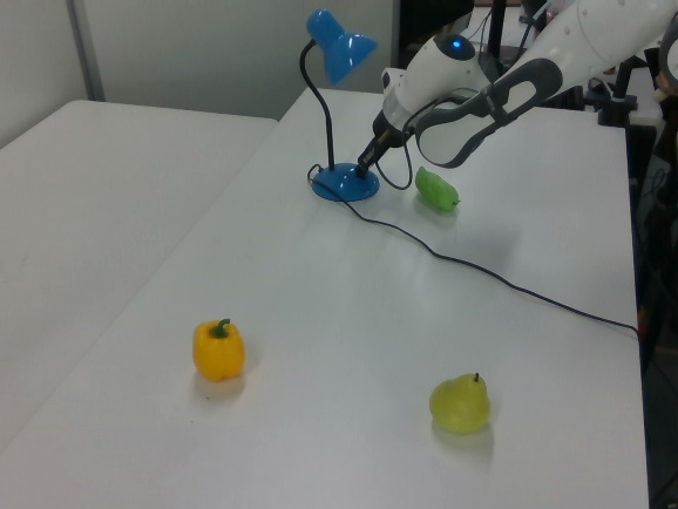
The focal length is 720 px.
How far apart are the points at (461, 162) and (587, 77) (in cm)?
22.5
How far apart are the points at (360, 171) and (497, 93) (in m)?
0.423
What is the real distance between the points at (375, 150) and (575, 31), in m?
0.444
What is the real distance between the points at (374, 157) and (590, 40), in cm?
49.5
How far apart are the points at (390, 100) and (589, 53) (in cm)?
36.8
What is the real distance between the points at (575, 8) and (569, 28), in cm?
2.8
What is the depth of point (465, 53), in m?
1.156
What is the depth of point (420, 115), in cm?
125.1
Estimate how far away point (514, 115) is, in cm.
106.9
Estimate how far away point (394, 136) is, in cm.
131.0
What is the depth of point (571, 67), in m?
1.011
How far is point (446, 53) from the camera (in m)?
1.147
